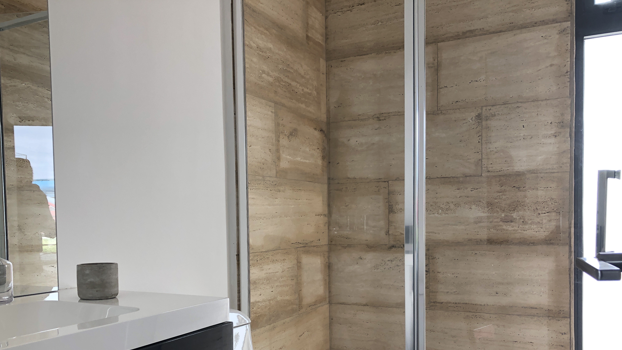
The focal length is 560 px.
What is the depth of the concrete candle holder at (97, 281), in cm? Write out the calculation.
Opposite edges: (76, 281), (118, 281)
Actual size ≈ 9.3 cm
Size in pixels = 118 − 76 = 42 px
Distance from the camera = focal length × actual size ÷ size in pixels = 560 × 9.3 ÷ 42 = 124.0 cm
